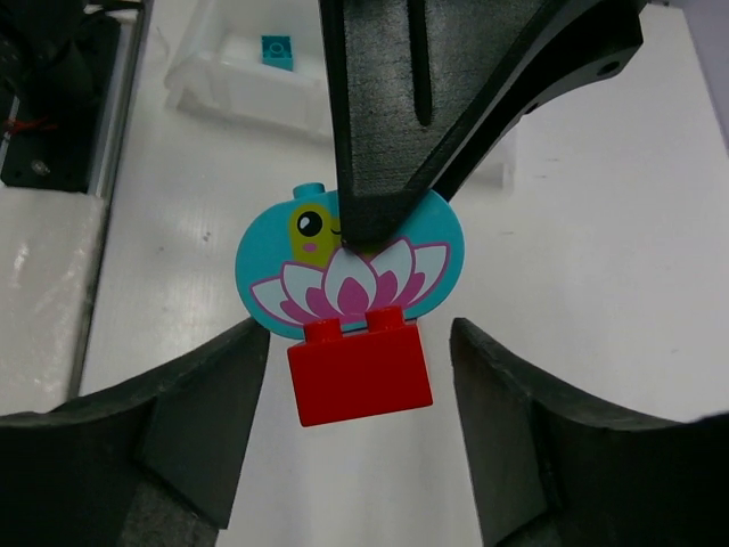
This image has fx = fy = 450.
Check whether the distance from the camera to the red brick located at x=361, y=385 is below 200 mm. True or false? true
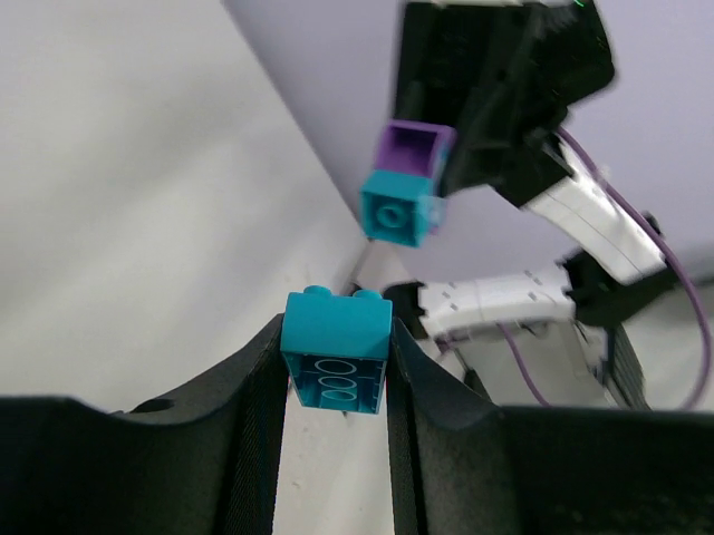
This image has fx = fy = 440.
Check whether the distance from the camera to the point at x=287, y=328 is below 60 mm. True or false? false
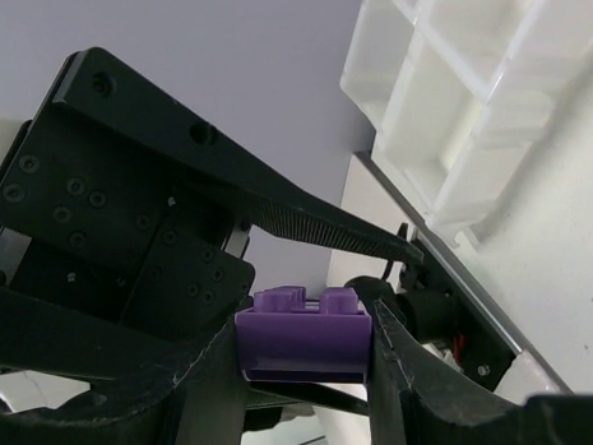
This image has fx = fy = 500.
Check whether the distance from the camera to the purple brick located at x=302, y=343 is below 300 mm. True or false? true
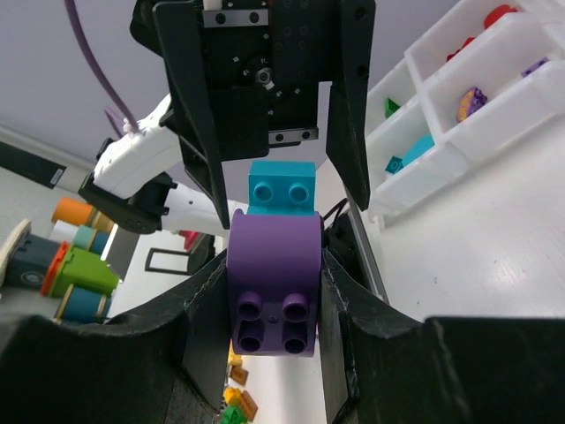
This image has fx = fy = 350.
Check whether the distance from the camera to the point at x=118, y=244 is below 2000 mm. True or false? true
